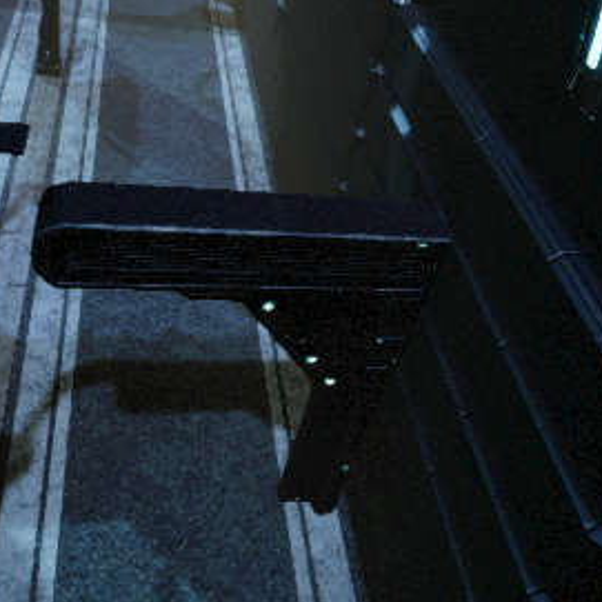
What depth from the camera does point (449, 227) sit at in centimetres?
663

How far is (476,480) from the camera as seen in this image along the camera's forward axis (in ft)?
20.1

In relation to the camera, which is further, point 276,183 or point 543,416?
point 276,183

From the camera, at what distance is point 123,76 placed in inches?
649

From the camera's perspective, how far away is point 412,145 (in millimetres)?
7508

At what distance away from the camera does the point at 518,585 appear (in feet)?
18.2

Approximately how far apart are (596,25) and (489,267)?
2098 millimetres

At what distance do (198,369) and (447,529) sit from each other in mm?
5415

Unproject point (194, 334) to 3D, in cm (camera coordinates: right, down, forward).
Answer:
(-167, 45, 1161)

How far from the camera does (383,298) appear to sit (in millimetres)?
6898

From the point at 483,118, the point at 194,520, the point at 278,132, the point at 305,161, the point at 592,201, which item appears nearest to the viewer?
the point at 592,201

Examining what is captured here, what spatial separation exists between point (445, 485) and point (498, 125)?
11.1 feet

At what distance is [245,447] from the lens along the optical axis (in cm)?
1040

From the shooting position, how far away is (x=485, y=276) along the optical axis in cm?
615

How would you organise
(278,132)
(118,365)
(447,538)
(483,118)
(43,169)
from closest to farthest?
(483,118)
(447,538)
(118,365)
(43,169)
(278,132)

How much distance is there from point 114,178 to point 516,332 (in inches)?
397

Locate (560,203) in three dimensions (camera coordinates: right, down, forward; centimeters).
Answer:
(206, -79, 546)

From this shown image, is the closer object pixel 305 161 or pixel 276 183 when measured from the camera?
pixel 305 161

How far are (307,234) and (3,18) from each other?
14832 mm

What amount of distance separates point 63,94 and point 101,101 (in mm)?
827

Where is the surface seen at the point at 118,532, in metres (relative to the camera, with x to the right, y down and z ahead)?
(-2.20, 2.75, 9.28)

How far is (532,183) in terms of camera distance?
5585 mm

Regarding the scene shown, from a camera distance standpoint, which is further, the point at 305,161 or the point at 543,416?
the point at 305,161
